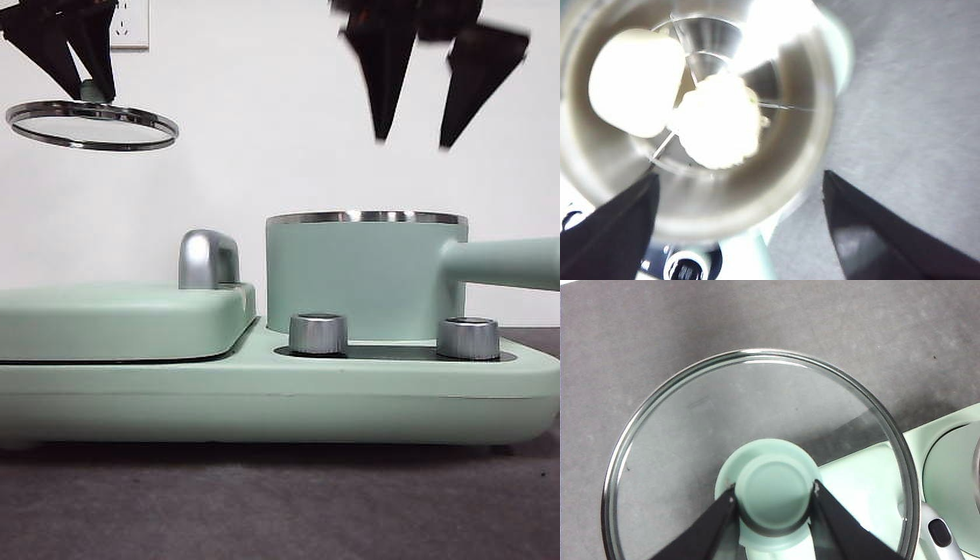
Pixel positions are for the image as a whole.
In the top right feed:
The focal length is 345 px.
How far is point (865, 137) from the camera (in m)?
0.32
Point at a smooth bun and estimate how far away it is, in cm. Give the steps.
Location: (635, 81)
Edge pixels: (618, 128), (651, 31)
Span in the image = √((651 − 618)² + (128 − 31)²) = 102 px
True span ≈ 5.8 cm
Distance from the camera = focal length × true span / span in the image = 345 × 5.8 / 102 = 19.6 cm
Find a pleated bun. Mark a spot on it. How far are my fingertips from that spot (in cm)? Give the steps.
Where the fingertips would meet: at (743, 183), depth ≈ 12.3 cm
Pleated bun: at (717, 119), depth ≈ 20.2 cm
Forward = object depth − fingertip depth = 20.2 − 12.3 = 7.9 cm
Right of the fingertips ≈ -1.5 cm
Down from the fingertips ≈ -1.8 cm
Total distance = √(forward² + right² + down²) = √(7.9² + (-1.5)² + (-1.8)²) = 8.2 cm
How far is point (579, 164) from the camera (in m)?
0.18
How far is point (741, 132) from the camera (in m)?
0.20
